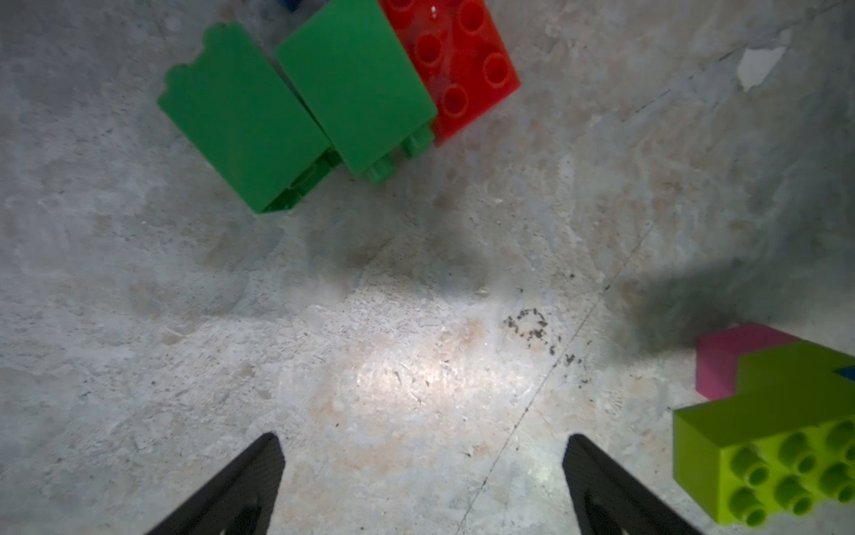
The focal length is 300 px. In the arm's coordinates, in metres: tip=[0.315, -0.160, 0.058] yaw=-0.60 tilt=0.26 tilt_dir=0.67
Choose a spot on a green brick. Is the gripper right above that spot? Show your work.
Green brick: at (227, 99)
Spot straight below the gripper: (414, 361)
Error right in the picture ~ -0.054 m
Error up in the picture ~ 0.097 m
Picture right, in the arm's axes = (cos(yaw), sin(yaw)) = (cos(-0.60), sin(-0.60)) = (0.825, -0.565)
Picture up, in the arm's axes = (-sin(yaw), cos(yaw)) = (0.565, 0.825)
Move = error right * picture right + error up * picture up = -0.054 * (0.825, -0.565) + 0.097 * (0.565, 0.825) = (0.010, 0.111) m
Goal = tip + move = (0.315, -0.160) + (0.010, 0.111) = (0.325, -0.049) m
Distance to move = sqrt(0.010**2 + 0.111**2) = 0.111 m
Lined up (within 0.02 m)? 0.111 >= 0.02, so no
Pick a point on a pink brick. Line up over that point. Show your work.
Pink brick: at (722, 346)
Spot straight below the gripper: (414, 361)
Error right in the picture ~ 0.147 m
Error up in the picture ~ 0.006 m
Picture right, in the arm's axes = (cos(yaw), sin(yaw)) = (cos(-0.60), sin(-0.60)) = (0.825, -0.565)
Picture up, in the arm's axes = (-sin(yaw), cos(yaw)) = (0.565, 0.825)
Move = error right * picture right + error up * picture up = 0.147 * (0.825, -0.565) + 0.006 * (0.565, 0.825) = (0.125, -0.078) m
Goal = tip + move = (0.315, -0.160) + (0.125, -0.078) = (0.440, -0.238) m
Distance to move = sqrt(0.125**2 + (-0.078)**2) = 0.147 m
Lined up to begin with (within 0.02 m)? 0.147 >= 0.02, so no
